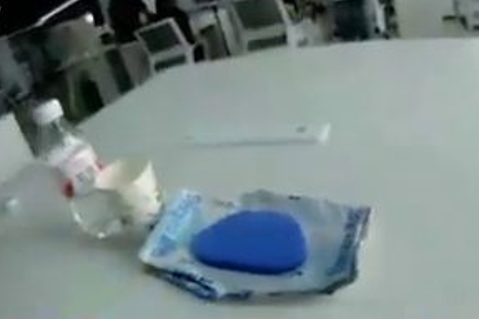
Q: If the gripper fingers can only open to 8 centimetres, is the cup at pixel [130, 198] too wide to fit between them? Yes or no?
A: no
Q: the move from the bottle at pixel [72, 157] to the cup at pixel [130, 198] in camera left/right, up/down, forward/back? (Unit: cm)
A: right: 7.8 centimetres, down: 4.5 centimetres, back: 1.8 centimetres
